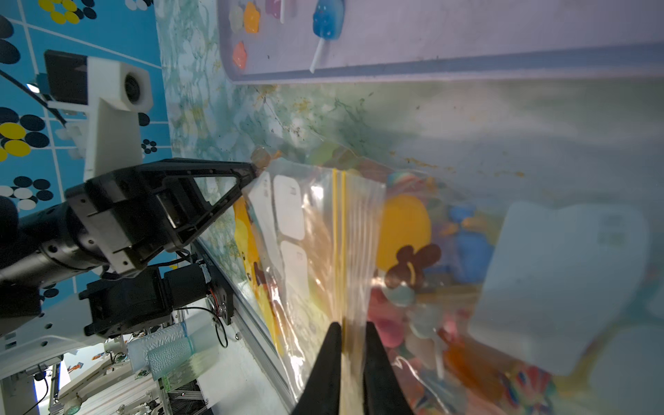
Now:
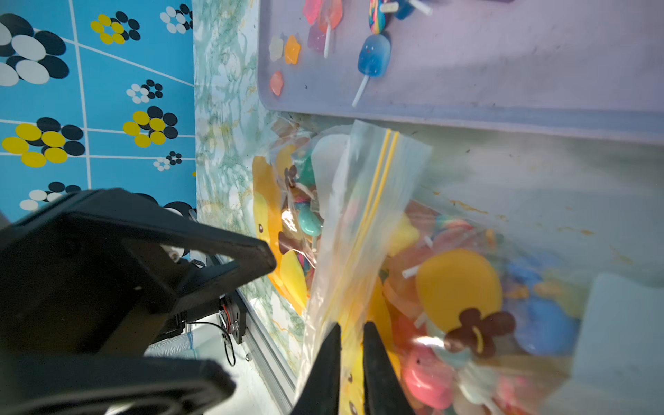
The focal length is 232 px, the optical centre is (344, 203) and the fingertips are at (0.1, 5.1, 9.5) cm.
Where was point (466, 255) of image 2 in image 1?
[403, 199]
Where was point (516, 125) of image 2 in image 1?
[453, 73]
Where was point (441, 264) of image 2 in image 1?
[384, 210]
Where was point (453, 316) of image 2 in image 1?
[392, 255]
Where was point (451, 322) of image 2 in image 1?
[390, 261]
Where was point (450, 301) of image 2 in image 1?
[390, 242]
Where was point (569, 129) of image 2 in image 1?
[499, 71]
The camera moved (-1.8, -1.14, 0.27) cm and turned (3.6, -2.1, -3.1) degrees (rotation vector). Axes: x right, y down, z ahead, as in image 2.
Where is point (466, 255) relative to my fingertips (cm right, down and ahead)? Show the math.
In image 1: (403, 199)
Lens distortion: small
Without the rotation = (403, 199) rotated by (-3.6, 2.1, 3.1) degrees = (412, 217)
Shift in x = 412 - 466 = -54 px
Pixels from centre = 412 - 344 = 68 px
Depth = (focal length * move right - pixels from centre * move ahead) / shift = (232 * (-1.8) - 68 * 0.27) / (-54) = (-417.6 - 18.36) / (-54) = -435.96 / (-54) = 8.1 cm
Right of the camera = (x - centre x) * depth / focal length = (466 - 344) * 8.1 / 232 = 4.3 cm
Down from the camera = (y - centre y) * depth / focal length = (255 - 203) * 8.1 / 232 = 1.8 cm
From the fingertips = (right, down, depth) - fingertips = (4.3, 1.8, 8.1) - (0.1, 5.1, 9.5) = (4.2, -3.3, -1.4) cm
Is that point where the fingertips would close? no
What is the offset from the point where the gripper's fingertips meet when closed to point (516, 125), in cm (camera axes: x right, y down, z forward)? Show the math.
In image 1: (453, 73)
Lens distortion: small
Without the rotation = (453, 73) rotated by (-3.6, 2.1, 3.1) degrees = (466, 95)
Shift in x = 466 - 516 = -50 px
Pixels from centre = 466 - 344 = 122 px
Depth = (focal length * move right - pixels from centre * move ahead) / shift = (232 * (-1.8) - 122 * 0.27) / (-50) = (-417.6 - 32.94) / (-50) = -450.54 / (-50) = 9.0 cm
Right of the camera ≈ 6.7 cm
Down from the camera ≈ -2.8 cm
From the fingertips = (right, down, depth) - fingertips = (6.7, -2.8, 9.0) - (0.1, 5.1, 9.5) = (6.6, -7.9, -0.5) cm
Is that point where the fingertips would close? no
